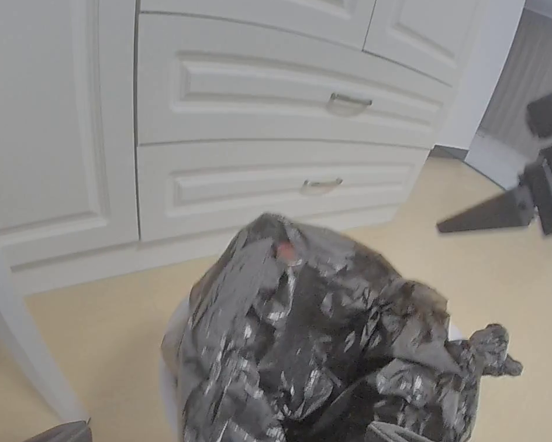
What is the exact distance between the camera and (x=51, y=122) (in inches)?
13.00

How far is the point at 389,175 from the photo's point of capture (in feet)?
2.692

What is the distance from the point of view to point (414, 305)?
26.2cm

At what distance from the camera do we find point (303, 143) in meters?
0.595

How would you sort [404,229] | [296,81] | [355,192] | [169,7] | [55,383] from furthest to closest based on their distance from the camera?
[404,229]
[355,192]
[296,81]
[169,7]
[55,383]

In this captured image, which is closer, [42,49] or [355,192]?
[42,49]

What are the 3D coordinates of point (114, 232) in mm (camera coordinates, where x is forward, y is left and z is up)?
(472, 273, -12)

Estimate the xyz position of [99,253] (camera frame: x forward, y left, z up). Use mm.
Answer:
(482, 312, -50)

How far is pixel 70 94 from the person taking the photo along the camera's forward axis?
0.329m

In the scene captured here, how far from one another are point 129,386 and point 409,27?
83.1 cm

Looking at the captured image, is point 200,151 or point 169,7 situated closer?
point 169,7

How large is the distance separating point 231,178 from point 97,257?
283mm

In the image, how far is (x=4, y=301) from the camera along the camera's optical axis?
0.156 meters

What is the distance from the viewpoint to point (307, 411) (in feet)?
0.894

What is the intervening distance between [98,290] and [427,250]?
907mm

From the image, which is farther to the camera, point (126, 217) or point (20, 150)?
point (126, 217)

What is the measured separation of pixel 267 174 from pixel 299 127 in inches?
4.21

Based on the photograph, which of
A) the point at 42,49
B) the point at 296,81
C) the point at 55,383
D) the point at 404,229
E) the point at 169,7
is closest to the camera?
the point at 55,383

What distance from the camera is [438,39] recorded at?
63.2cm

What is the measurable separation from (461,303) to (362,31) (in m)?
0.675

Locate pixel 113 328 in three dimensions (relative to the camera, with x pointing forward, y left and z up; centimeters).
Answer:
(43.9, 27.2, -17.4)

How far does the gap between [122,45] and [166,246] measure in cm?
35.7

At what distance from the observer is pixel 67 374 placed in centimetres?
34.8
